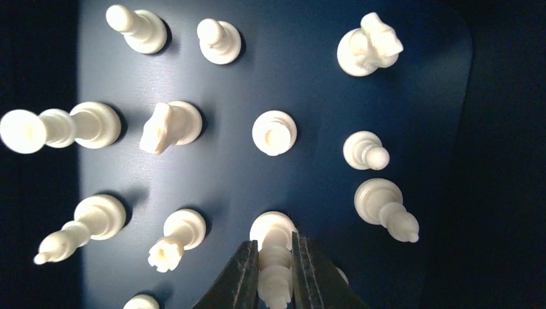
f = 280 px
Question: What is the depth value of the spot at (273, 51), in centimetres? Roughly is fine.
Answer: 11 cm

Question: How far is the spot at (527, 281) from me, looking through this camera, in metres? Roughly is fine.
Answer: 0.08 m

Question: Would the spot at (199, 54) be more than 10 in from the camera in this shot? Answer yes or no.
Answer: no

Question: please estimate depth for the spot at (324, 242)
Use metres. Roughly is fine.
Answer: 0.12 m

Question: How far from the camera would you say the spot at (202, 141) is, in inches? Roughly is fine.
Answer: 4 in

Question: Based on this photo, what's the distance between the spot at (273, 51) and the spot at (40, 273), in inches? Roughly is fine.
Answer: 6 in

